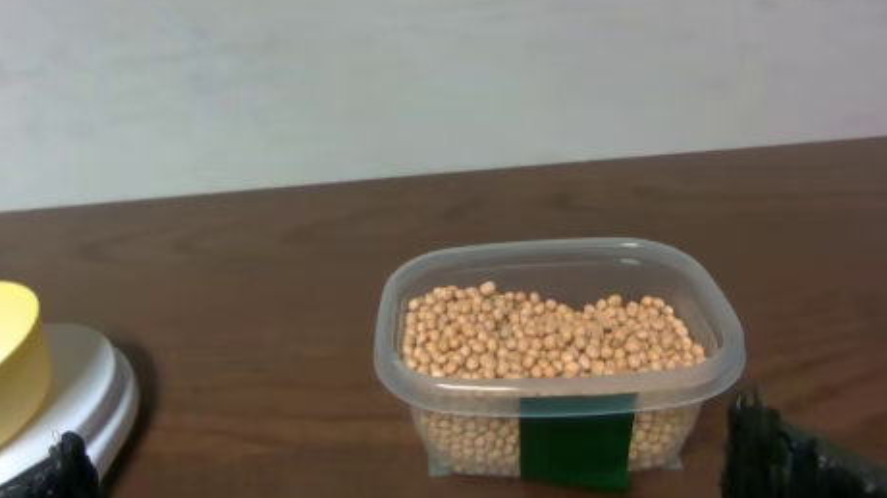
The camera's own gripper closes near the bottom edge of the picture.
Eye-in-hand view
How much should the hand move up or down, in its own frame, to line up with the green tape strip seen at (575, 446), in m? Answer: 0.116 down
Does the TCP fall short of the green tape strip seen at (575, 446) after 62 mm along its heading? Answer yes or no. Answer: Yes.
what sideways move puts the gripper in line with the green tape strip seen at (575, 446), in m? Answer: 0.079 to the right
